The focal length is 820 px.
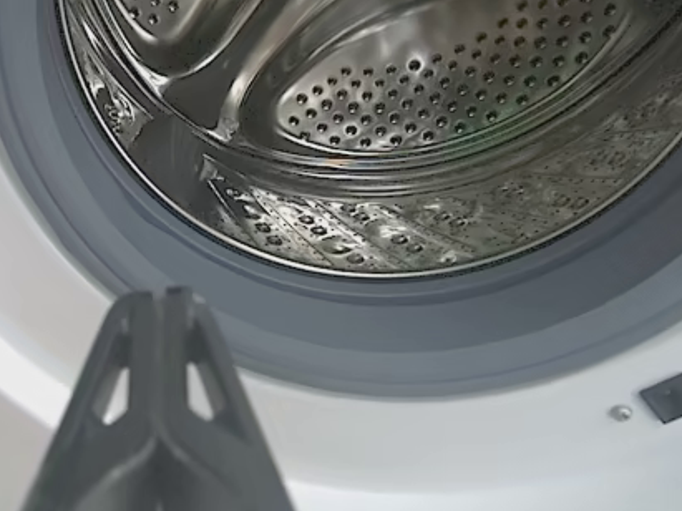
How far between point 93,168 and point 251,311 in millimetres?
104

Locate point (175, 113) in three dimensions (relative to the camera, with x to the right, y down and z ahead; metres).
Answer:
(-0.149, -0.128, 0.726)

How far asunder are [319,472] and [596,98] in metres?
0.46

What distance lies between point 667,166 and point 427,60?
0.36 meters

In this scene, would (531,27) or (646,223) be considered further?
(531,27)

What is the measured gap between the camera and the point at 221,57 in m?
0.72

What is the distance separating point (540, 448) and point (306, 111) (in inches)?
16.44

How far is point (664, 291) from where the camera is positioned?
1.216 feet

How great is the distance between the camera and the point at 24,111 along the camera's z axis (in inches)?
13.14

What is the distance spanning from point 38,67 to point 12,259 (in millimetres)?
102

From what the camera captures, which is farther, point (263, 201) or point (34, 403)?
point (263, 201)

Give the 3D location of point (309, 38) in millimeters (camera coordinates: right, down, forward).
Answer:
(-29, -185, 714)

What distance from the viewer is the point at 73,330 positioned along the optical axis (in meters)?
0.40

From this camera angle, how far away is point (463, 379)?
40.2cm

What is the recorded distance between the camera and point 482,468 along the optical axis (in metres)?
0.43

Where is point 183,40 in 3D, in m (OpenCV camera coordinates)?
(-0.138, -0.190, 0.713)

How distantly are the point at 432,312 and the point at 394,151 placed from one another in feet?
1.22

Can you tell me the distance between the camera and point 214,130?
75.3 cm

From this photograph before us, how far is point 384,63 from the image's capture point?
730 millimetres

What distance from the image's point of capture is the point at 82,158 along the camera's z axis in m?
0.37

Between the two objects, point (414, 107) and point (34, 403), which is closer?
point (34, 403)
